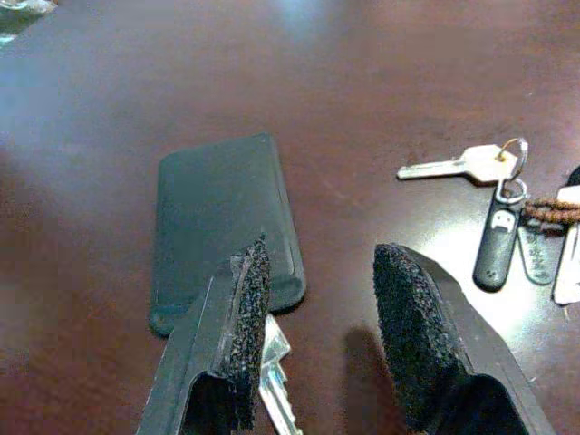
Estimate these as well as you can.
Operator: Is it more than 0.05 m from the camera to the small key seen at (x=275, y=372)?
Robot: Yes.
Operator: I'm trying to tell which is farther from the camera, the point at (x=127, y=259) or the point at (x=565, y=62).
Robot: point at (x=565, y=62)
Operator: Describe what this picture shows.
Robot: Two dark gripper fingers reach over a shiny brown table holding a flat dark rectangular object, a loose key and a bunch of keys with tags.
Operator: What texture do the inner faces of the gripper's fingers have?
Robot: They look rough and speckled, like dark foam or grit.
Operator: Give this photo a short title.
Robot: Gripper above a table with keys
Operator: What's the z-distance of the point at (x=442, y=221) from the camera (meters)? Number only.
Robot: 0.145
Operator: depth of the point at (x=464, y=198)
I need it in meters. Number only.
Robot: 0.150
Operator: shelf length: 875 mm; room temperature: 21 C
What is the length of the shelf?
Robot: The shelf is 875 mm long.
